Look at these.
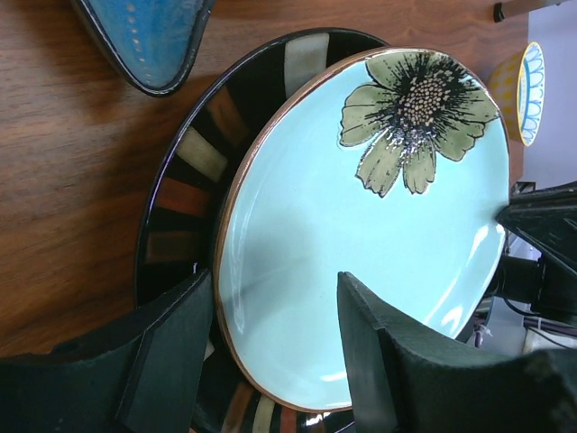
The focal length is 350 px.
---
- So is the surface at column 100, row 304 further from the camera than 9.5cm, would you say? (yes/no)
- yes
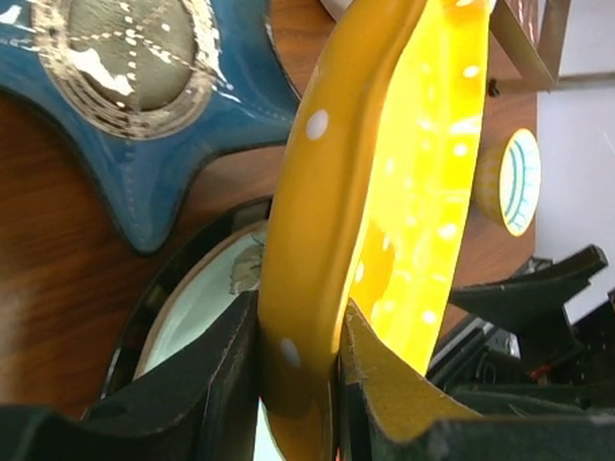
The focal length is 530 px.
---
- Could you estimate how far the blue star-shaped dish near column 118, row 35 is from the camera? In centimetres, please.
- 27.0cm
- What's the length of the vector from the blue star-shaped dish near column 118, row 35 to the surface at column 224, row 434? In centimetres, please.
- 24.1cm
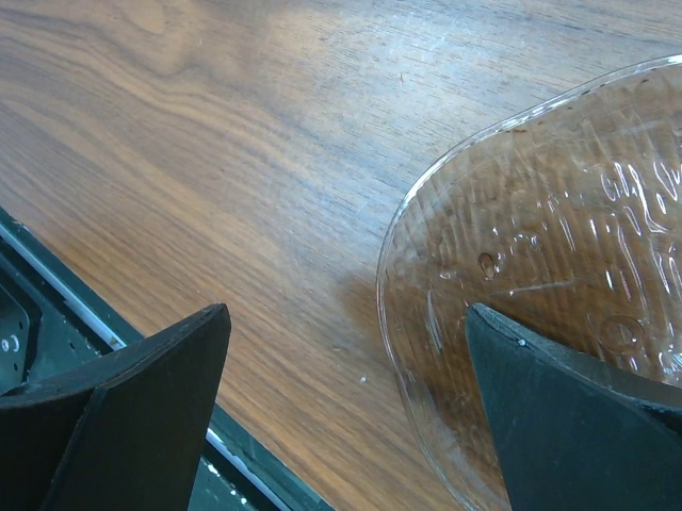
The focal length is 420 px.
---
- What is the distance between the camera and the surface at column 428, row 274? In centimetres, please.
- 15.4cm
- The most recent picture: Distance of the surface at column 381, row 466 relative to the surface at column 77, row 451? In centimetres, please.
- 14.1cm
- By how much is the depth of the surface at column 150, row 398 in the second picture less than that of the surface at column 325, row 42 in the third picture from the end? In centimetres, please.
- 8.1cm
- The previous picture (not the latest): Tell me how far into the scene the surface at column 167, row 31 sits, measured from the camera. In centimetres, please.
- 29.0cm
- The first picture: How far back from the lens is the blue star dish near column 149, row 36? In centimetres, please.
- 13.3cm
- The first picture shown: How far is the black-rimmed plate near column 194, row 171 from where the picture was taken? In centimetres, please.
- 13.2cm
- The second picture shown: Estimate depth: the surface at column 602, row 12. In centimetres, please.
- 71.4cm
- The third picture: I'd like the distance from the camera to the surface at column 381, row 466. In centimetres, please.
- 18.2cm
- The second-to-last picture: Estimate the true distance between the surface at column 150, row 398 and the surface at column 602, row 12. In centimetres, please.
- 84.3cm
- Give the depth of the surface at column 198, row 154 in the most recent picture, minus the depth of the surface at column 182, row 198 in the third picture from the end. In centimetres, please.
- 8.0cm
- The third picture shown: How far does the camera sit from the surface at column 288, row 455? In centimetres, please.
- 20.9cm
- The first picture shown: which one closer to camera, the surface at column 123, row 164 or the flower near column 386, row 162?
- the surface at column 123, row 164
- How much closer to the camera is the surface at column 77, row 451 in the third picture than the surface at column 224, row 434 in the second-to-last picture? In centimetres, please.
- 2.0cm
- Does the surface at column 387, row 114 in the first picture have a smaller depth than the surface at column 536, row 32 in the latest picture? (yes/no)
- no
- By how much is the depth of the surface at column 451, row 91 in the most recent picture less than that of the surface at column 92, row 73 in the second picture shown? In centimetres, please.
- 11.7cm
